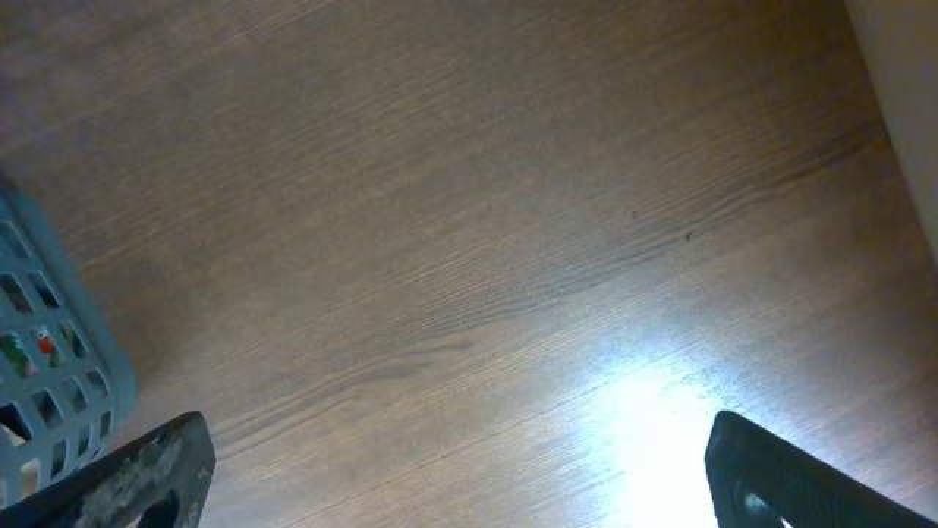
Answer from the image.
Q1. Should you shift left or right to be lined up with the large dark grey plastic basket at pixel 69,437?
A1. left

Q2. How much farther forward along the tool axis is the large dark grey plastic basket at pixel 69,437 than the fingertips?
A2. 13.0 centimetres

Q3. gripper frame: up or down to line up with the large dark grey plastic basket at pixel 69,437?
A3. down

